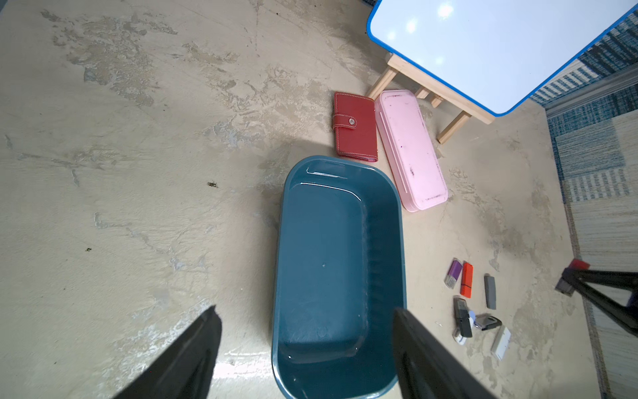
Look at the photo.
how much to nudge the hand left or right for the pink case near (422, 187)

right: 18.4 cm

how much further does the gripper need to advance to be level with the purple usb flash drive

23.7 cm

How much do the fingers need to go left or right to get in line with the purple usb flash drive?

right: 25.9 cm

how far in front of the tool tip is the pink case, along the approach

27.3 cm

